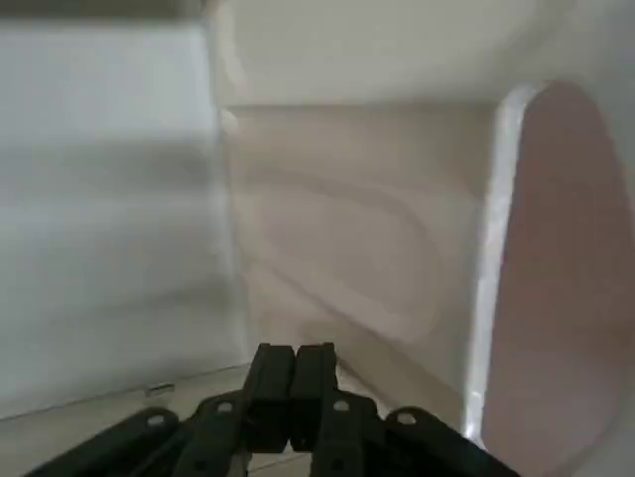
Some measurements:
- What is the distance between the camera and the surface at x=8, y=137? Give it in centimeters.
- 20 centimeters
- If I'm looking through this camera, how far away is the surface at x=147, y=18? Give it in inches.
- 8 inches
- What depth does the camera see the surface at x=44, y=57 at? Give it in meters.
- 0.19 meters
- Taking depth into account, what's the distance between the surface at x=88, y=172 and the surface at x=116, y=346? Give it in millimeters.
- 114 millimeters
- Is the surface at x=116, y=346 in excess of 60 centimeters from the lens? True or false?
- false
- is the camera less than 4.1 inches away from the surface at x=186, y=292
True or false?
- false
